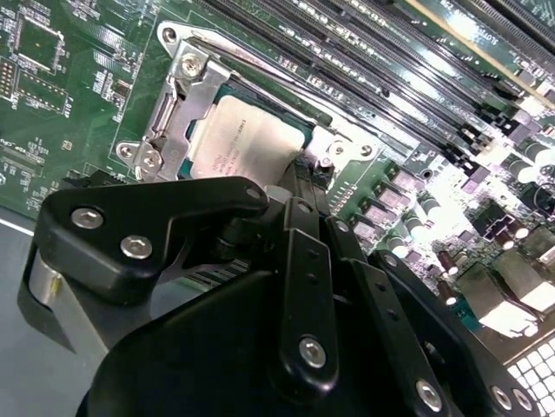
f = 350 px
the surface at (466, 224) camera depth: 17.3 centimeters
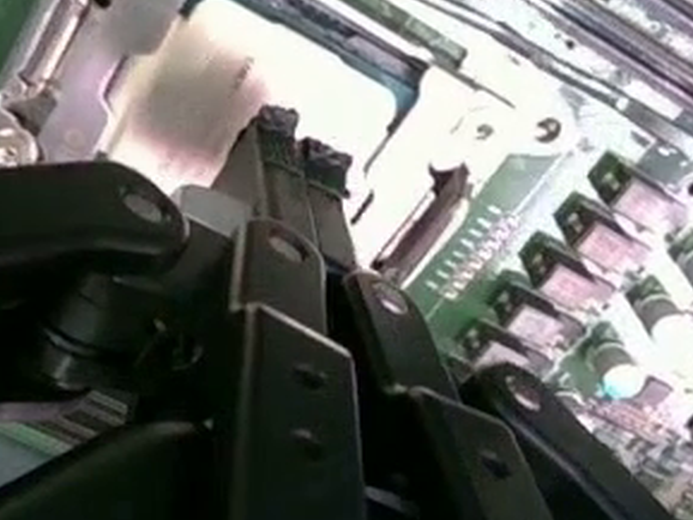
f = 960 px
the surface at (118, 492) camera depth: 7.6 centimeters
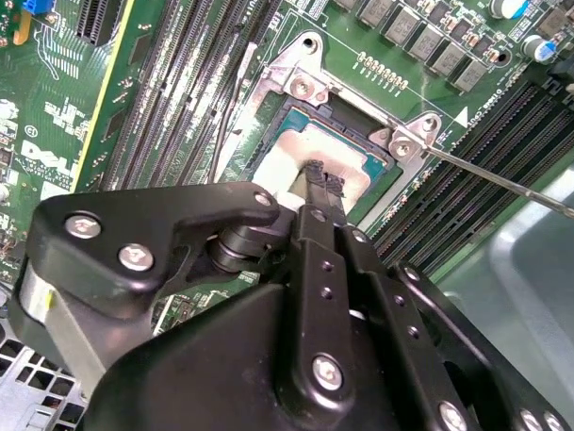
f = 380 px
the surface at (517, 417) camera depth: 7.8 centimeters
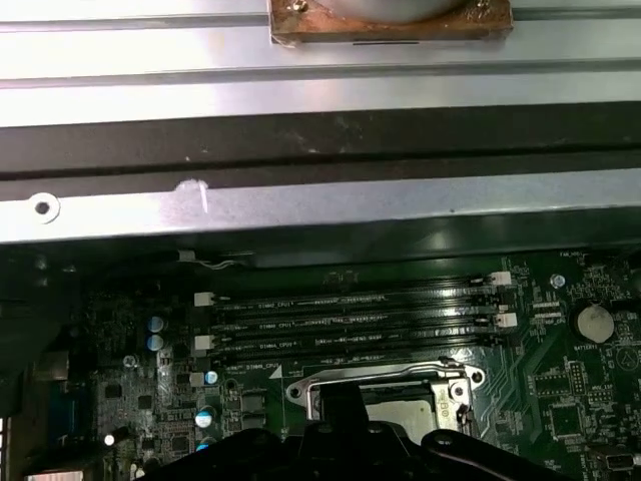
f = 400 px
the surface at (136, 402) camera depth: 19.6 centimeters
